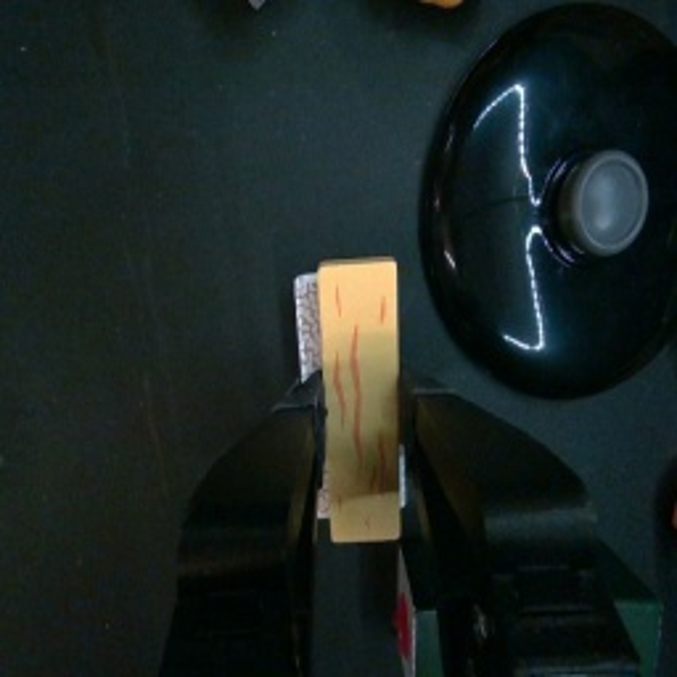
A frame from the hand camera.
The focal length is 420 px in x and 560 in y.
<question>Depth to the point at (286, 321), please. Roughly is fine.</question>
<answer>Looks like 18 centimetres.</answer>
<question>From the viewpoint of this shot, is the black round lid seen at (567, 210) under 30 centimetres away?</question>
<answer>Yes.</answer>
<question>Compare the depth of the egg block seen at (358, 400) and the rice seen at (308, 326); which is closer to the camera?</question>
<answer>The egg block is closer to the camera.</answer>
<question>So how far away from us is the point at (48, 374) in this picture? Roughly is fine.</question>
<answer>It's 18 centimetres away.</answer>
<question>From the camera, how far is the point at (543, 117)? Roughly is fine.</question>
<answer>Approximately 16 centimetres.</answer>
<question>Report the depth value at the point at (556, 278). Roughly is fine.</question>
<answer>Approximately 16 centimetres.</answer>
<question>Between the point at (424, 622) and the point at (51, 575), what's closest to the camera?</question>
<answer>The point at (424, 622) is nearer the lens.</answer>
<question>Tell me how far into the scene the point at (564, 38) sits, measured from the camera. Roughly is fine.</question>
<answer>16 centimetres or so.</answer>
